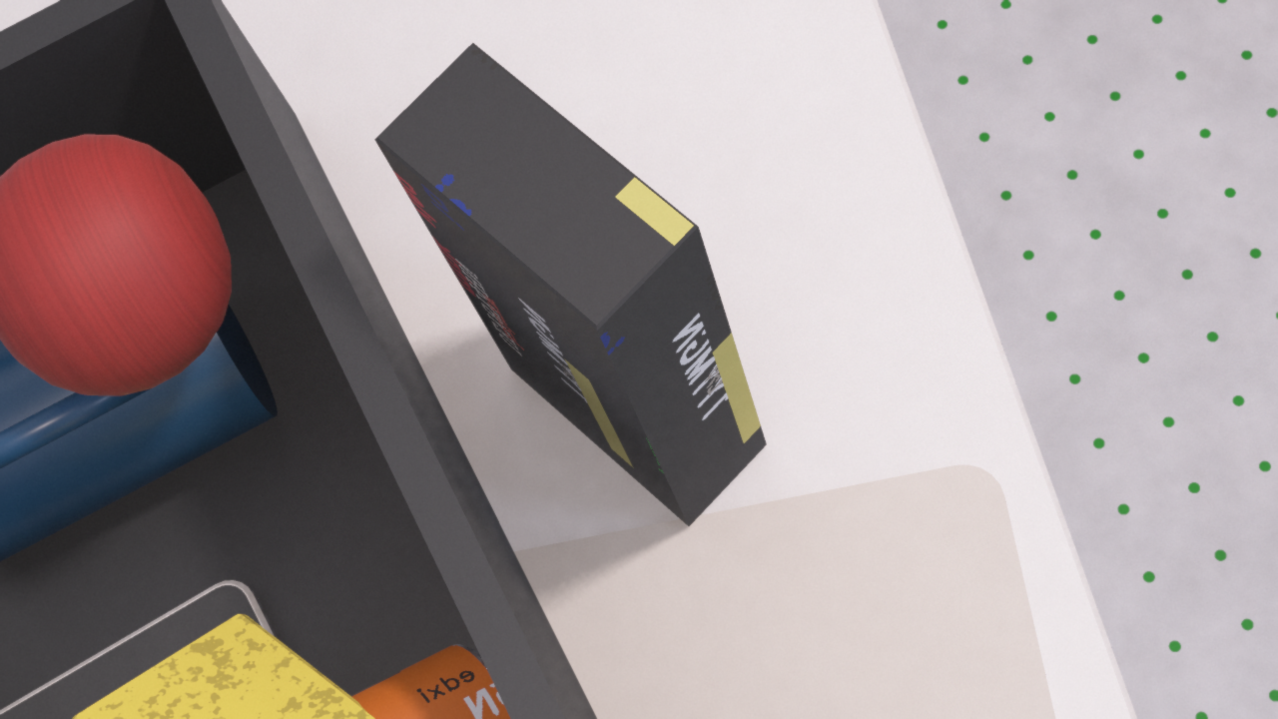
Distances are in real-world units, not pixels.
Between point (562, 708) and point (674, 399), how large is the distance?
97 millimetres

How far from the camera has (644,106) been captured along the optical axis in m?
0.772

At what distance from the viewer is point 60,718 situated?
0.711 metres

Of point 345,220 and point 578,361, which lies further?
point 345,220

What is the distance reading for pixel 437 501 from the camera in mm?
601

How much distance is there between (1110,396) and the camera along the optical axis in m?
1.432

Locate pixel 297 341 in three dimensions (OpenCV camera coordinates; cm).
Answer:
(-11.8, -0.6, 75.5)

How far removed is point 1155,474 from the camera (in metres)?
1.409

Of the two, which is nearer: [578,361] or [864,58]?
[578,361]

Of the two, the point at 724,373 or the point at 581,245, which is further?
the point at 724,373

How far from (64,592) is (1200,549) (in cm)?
85.3

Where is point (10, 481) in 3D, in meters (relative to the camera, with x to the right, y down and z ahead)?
(-0.199, 0.039, 0.692)

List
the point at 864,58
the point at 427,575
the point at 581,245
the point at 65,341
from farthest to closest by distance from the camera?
the point at 864,58 > the point at 427,575 > the point at 65,341 > the point at 581,245

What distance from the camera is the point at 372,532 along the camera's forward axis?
726 millimetres

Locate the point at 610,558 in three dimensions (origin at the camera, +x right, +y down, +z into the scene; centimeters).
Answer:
(-0.9, 6.5, 71.3)

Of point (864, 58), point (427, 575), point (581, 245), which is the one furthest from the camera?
point (864, 58)

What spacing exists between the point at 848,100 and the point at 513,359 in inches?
5.96

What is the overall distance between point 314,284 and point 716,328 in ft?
0.385

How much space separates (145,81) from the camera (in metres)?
0.712

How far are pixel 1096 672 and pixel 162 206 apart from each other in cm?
31.5

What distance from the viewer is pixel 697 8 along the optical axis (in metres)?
0.782

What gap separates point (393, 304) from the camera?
75.9 cm

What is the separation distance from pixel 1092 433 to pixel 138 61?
86.7 centimetres
